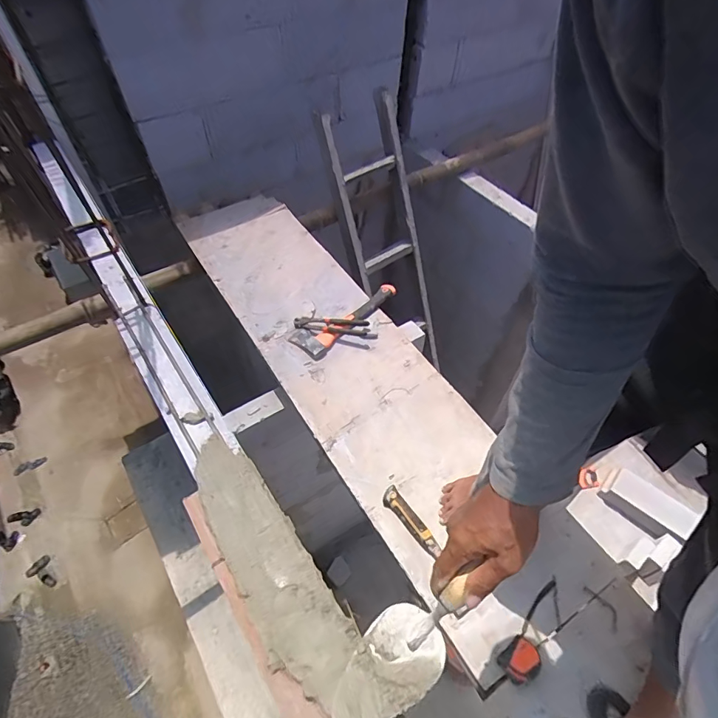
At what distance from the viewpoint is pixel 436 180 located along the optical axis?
195.1 centimetres

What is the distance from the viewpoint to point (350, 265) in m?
1.785

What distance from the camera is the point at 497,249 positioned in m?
2.230

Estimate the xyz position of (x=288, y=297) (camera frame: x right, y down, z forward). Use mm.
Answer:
(-220, -192, 1366)

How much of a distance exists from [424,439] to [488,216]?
4.697ft

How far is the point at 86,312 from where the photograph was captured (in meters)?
1.566

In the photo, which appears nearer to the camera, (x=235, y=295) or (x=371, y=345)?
(x=371, y=345)

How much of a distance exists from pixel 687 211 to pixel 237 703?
9.261 ft

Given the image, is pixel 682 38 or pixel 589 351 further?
pixel 589 351

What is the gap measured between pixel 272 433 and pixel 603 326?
1.152m

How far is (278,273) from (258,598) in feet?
3.540

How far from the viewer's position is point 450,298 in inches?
93.46

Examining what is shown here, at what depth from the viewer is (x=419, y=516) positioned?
0.982m

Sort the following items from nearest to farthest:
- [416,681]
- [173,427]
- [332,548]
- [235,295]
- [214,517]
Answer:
1. [416,681]
2. [214,517]
3. [173,427]
4. [235,295]
5. [332,548]

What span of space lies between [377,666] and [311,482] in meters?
1.422

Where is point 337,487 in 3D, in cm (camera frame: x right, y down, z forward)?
(-10.2, 60.0, 205.7)

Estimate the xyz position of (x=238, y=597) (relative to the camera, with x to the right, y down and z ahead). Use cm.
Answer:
(-14.5, 28.8, 52.8)

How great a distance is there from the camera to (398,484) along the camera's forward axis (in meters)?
1.027

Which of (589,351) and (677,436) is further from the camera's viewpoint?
(677,436)

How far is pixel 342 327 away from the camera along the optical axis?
4.162 ft

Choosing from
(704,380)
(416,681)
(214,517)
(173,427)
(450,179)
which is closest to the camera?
(704,380)

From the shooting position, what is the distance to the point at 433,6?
1727 mm

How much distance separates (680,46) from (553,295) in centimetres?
19.6
